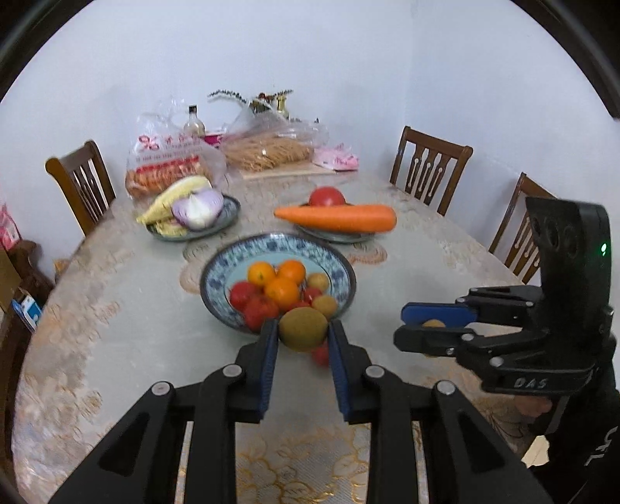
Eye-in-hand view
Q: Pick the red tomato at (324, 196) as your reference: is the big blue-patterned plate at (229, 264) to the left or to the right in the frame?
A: left
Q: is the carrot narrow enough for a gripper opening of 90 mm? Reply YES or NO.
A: YES
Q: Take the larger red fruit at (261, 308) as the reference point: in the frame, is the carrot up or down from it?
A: up
